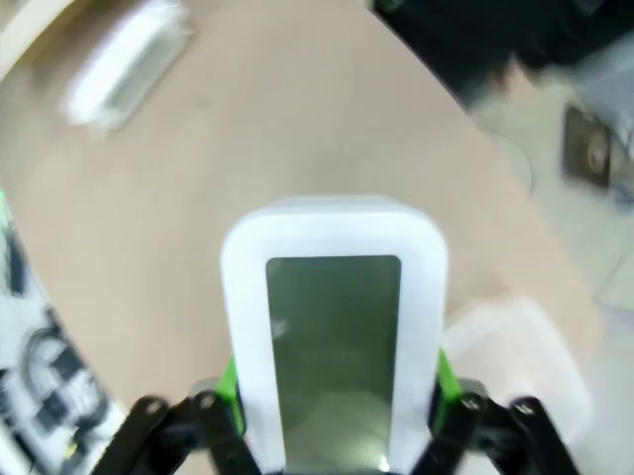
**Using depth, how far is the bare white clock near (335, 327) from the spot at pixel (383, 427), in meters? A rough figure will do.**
about 0.04 meters

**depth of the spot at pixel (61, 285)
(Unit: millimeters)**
about 422 millimeters

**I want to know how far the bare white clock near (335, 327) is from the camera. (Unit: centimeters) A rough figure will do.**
about 10 centimeters

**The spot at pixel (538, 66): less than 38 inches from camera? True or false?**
true

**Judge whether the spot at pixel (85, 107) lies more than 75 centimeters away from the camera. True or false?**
false

